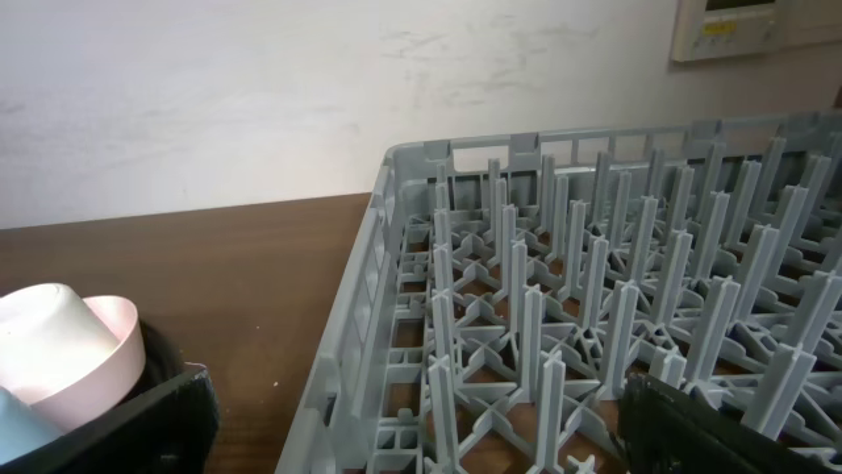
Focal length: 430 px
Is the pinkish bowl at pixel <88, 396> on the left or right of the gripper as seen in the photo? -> left
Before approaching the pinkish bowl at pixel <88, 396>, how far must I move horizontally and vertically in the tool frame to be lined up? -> left by 23.1 cm, down by 15.5 cm
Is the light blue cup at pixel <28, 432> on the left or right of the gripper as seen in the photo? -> left
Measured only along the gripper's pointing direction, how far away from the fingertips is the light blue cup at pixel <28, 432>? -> 9.0 cm
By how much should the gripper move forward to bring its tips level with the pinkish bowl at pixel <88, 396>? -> 14.9 cm
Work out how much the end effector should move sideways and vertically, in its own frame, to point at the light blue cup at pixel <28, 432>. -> left by 21.0 cm, down by 12.0 cm
